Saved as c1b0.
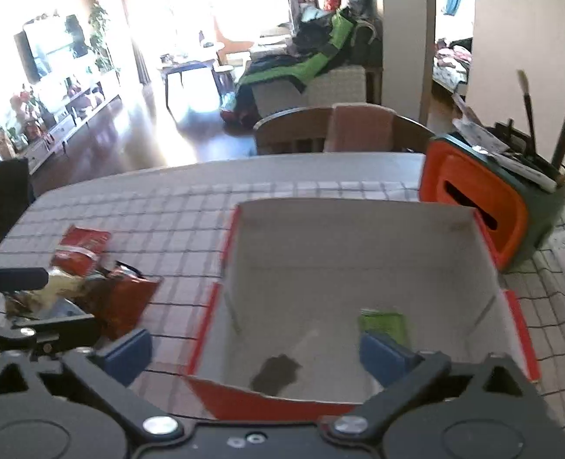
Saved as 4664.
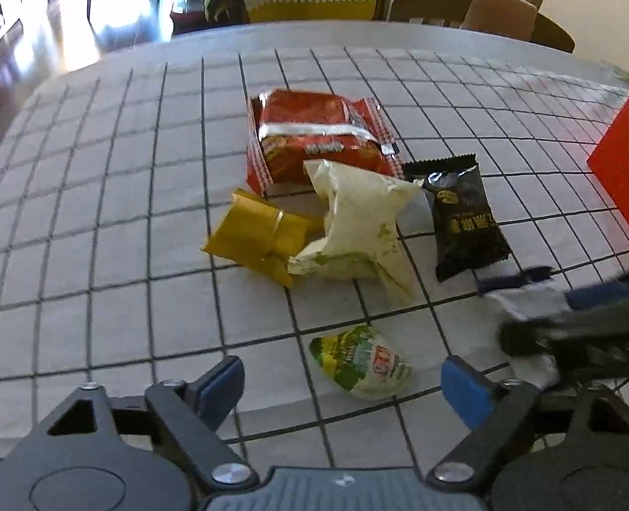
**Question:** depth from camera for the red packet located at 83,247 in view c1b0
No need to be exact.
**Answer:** 0.4 m

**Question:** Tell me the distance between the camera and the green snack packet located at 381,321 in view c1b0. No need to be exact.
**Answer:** 0.3 m

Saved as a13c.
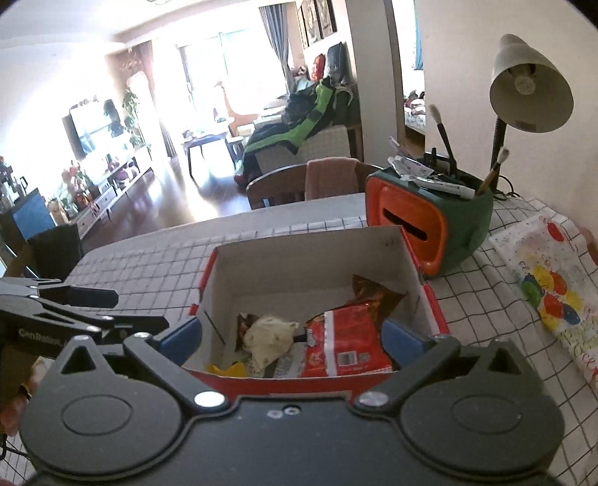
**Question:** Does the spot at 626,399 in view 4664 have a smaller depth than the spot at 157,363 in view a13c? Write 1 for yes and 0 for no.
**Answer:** 0

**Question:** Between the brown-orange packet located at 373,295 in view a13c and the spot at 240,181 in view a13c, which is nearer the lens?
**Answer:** the brown-orange packet located at 373,295 in view a13c

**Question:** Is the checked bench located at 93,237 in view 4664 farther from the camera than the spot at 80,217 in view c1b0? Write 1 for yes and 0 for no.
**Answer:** 0

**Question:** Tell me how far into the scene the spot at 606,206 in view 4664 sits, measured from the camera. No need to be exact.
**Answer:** 0.3 m

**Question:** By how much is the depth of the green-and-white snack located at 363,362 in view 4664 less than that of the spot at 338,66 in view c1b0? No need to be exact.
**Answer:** 1.6 m

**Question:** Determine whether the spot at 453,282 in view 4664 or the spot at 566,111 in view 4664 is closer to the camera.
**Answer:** the spot at 453,282 in view 4664

